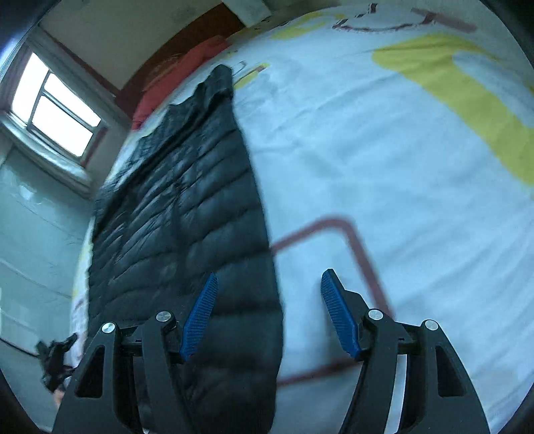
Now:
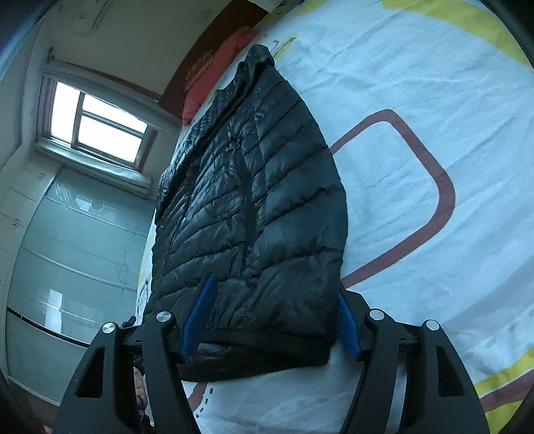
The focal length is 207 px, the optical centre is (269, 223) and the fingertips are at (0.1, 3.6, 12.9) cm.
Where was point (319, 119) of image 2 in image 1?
[267, 201]
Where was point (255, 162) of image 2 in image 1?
[192, 227]
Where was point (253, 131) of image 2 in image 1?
[194, 185]
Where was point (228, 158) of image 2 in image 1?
[166, 206]
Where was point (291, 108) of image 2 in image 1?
[237, 177]
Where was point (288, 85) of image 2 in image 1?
[240, 140]
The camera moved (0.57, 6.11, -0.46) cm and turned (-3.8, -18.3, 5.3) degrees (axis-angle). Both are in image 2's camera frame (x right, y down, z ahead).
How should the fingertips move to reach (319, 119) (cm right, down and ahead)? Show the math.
In image 1: (267, 201)
Lens distortion: too large to triangulate
Estimated depth ≈ 16.7 cm
Right of the camera ≈ 4.6 cm
Down from the camera ≈ -9.5 cm
From the fingertips = (right, down, depth) - fingertips = (4.6, -9.5, 16.7) - (0.1, 3.6, 12.9) = (4.5, -13.1, 3.8) cm
Between the fingers? no
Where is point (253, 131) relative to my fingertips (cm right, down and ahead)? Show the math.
In image 1: (194, 185)
Lens distortion: too large to triangulate
Estimated depth ≈ 24.0 cm
Right of the camera ≈ -2.0 cm
Down from the camera ≈ -11.5 cm
From the fingertips = (right, down, depth) - fingertips = (-2.0, -11.5, 24.0) - (0.1, 3.6, 12.9) = (-2.1, -15.1, 11.1) cm
Between the fingers? no
